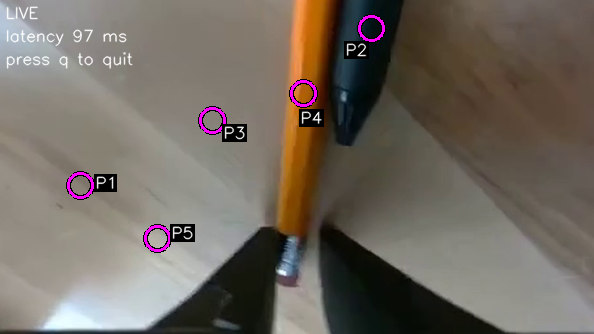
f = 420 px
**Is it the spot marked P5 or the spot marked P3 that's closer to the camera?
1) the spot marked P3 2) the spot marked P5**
1) the spot marked P3

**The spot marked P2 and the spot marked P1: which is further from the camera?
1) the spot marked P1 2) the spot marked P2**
1) the spot marked P1

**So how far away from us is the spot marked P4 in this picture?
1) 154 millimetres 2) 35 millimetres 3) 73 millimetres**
3) 73 millimetres

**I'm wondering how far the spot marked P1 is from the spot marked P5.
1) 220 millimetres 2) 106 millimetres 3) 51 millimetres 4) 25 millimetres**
4) 25 millimetres

